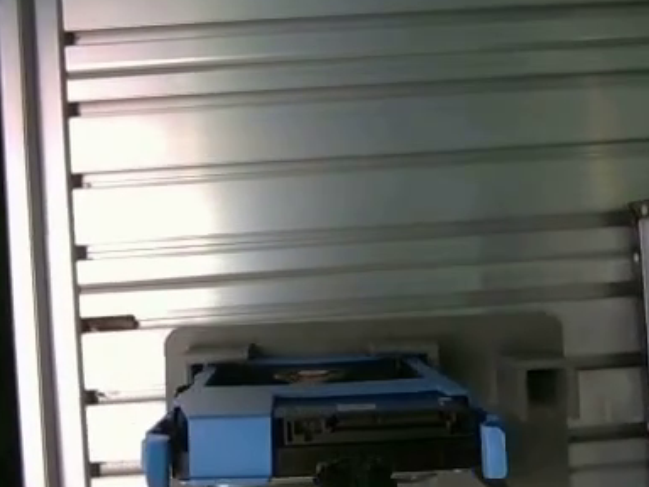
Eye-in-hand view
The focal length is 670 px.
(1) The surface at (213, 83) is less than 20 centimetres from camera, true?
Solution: no
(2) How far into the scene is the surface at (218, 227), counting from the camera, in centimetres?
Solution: Somewhere near 36.7 centimetres.
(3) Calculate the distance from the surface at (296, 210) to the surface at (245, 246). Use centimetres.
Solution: Just about 3.4 centimetres.
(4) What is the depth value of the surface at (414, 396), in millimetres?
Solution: The camera is 235 millimetres from the surface at (414, 396).
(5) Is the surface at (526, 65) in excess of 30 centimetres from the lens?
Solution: yes
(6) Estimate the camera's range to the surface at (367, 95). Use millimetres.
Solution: I'd say 372 millimetres.
